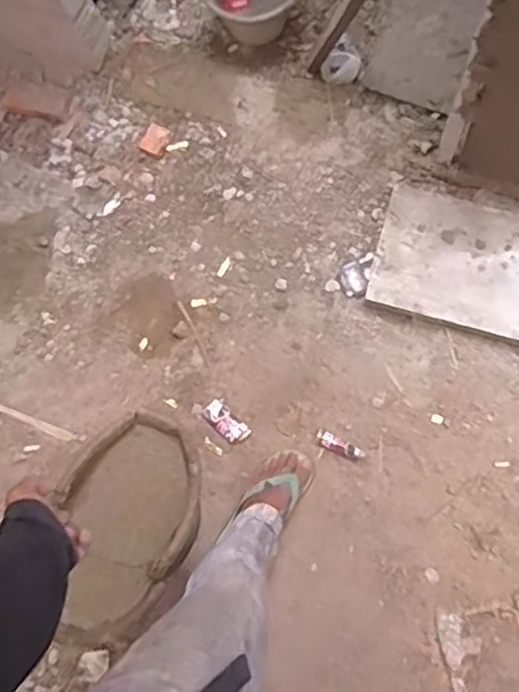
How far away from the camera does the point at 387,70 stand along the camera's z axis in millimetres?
1560

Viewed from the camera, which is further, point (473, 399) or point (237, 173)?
point (237, 173)

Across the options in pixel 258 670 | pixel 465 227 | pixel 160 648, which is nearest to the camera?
pixel 160 648

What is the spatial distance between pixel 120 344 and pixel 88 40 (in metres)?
0.764

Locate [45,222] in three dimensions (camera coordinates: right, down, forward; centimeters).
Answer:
(-52.0, -30.5, 157.4)

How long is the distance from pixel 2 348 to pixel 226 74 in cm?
88.7

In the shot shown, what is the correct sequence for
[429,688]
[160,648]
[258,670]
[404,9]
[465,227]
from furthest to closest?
[404,9] → [465,227] → [429,688] → [258,670] → [160,648]

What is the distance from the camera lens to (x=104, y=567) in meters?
1.015

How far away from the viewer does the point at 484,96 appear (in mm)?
1195

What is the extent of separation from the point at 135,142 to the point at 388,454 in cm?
97.6

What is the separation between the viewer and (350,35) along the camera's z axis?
1631 millimetres

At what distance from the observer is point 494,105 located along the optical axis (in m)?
1.216

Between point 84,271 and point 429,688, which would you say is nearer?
point 429,688

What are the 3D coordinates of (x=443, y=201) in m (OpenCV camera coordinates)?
(0.425, -0.335, 1.430)

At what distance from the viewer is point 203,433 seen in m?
1.443

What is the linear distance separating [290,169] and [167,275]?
406mm

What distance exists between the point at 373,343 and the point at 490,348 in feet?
0.842

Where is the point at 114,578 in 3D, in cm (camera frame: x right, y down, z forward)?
(-20.9, 33.3, 100.2)

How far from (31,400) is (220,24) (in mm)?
1120

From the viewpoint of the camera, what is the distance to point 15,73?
165.4 centimetres

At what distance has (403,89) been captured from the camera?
5.088ft

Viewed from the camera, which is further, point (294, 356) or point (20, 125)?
point (20, 125)

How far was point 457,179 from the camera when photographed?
1.461 meters
